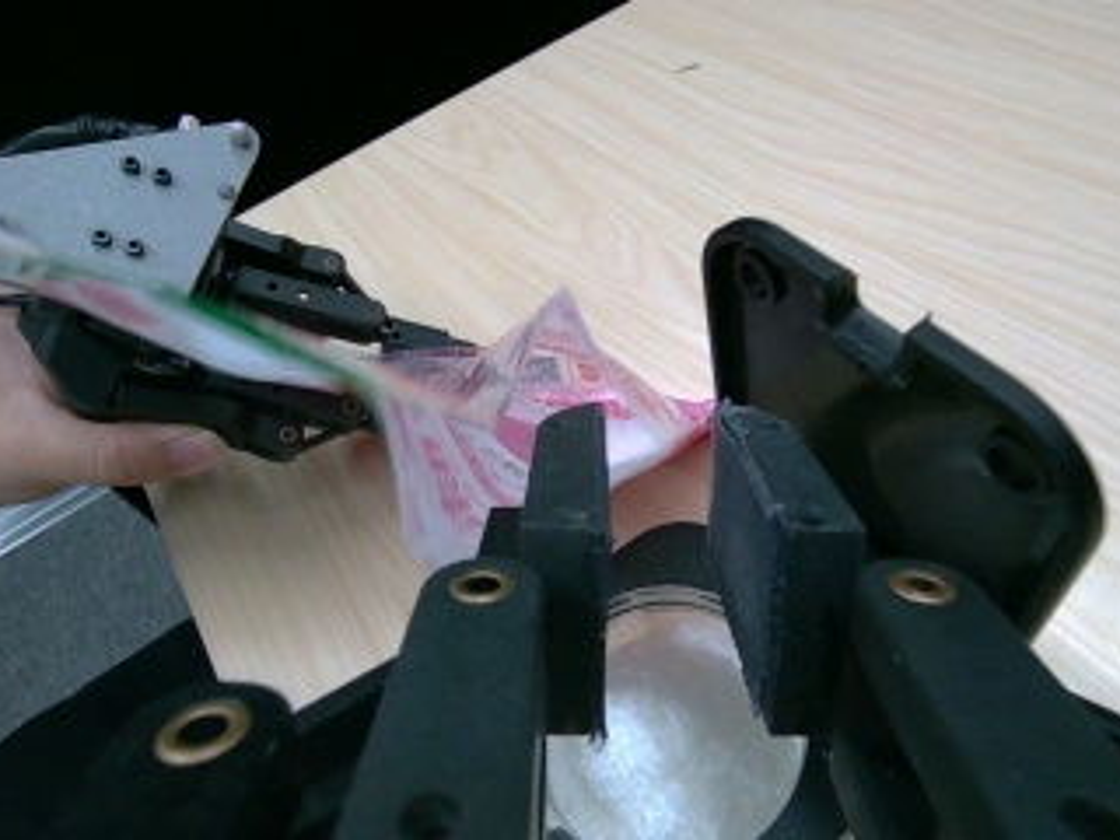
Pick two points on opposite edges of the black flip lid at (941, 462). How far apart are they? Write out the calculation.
Actual span ≈ 7.2 cm
Edges: (708, 302), (1086, 561)
Span in the image = √((1086 - 708)² + (561 - 302)²) = 458 px
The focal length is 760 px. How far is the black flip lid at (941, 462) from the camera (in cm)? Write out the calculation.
Depth = focal length · actual span / span in the image = 760 · 7.2 / 458 = 11.9 cm
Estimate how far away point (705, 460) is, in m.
0.290
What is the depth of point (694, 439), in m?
0.291
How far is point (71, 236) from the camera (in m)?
0.176
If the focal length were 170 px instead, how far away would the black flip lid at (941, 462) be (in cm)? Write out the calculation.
Depth = focal length · actual span / span in the image = 170 · 7.2 / 458 = 2.7 cm
